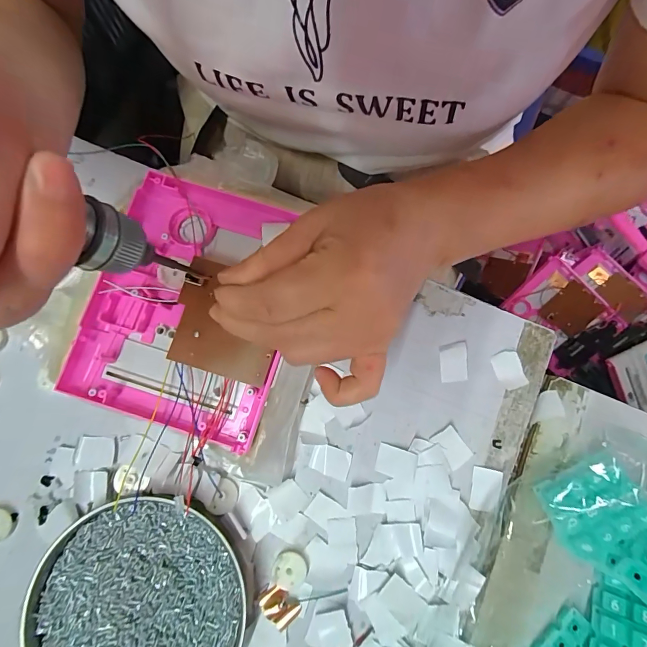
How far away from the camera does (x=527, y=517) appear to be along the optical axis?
26.1 centimetres

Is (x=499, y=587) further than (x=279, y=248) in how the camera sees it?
Yes

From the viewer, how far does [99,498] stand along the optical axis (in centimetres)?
27.0

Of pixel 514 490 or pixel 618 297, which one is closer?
pixel 514 490

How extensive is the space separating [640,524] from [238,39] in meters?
0.370

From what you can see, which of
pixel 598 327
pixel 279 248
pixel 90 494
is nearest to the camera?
pixel 279 248

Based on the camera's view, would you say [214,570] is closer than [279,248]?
No

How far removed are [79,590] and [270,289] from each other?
238 millimetres

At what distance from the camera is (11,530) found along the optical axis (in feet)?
0.882

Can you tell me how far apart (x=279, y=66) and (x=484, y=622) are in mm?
361

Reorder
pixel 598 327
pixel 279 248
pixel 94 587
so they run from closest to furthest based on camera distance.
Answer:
pixel 279 248 < pixel 94 587 < pixel 598 327

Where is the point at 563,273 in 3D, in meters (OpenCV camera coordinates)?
(0.384, -0.080, 0.588)

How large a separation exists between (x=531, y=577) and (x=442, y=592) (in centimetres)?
6.1

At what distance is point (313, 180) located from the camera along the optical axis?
343 millimetres

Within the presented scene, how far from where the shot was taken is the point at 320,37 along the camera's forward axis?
174mm

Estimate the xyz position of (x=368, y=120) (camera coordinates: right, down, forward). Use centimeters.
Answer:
(2.8, -12.2, 22.1)

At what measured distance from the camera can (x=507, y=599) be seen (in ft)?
0.821

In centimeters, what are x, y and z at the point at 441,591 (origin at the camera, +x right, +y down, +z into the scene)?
(8.0, 18.2, 25.5)

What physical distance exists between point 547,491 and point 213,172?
1.059 feet

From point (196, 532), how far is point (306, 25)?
304 mm

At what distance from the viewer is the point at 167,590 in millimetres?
253

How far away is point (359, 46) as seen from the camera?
174mm

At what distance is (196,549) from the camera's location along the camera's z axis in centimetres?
25.7
